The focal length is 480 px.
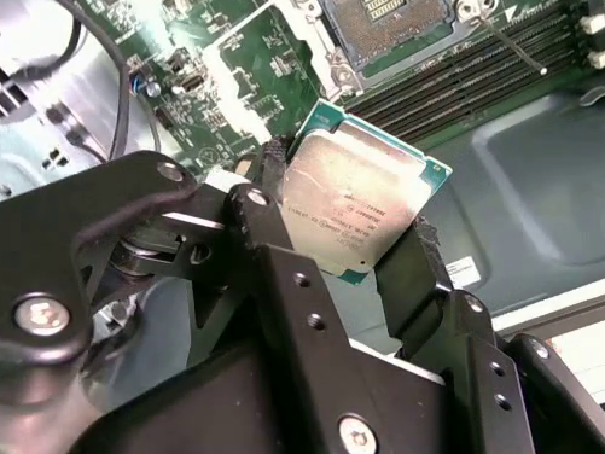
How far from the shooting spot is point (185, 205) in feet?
0.36

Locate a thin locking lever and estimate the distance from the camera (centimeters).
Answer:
(518,46), 25.3 centimeters

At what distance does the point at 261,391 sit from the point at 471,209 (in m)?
0.19

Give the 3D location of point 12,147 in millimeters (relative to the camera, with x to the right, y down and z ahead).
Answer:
(-126, -34, 207)

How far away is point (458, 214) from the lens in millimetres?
237

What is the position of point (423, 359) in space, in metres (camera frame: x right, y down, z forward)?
(0.029, 0.032, 0.116)

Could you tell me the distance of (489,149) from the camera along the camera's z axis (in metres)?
0.27

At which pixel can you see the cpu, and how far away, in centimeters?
(354, 199), 14.6 centimeters

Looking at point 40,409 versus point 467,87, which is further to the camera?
point 467,87

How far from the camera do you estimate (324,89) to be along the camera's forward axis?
271 millimetres

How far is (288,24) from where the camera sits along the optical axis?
252mm

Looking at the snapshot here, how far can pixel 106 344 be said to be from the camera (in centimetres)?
28.3

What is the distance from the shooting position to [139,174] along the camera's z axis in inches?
4.01

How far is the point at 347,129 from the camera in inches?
5.44

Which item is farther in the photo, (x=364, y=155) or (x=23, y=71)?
(x=23, y=71)

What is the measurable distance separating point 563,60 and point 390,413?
25.0 centimetres

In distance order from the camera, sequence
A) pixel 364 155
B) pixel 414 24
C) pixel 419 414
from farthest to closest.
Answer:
pixel 414 24 → pixel 364 155 → pixel 419 414

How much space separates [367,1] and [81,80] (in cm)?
17.3
